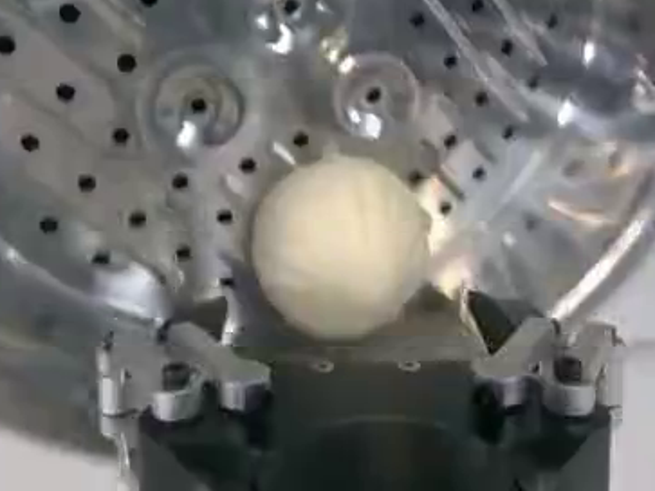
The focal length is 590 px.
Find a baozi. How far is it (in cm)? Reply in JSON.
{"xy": [340, 246], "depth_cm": 21.7}
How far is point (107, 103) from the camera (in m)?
0.212
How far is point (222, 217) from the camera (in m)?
0.245
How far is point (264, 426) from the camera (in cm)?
11.7
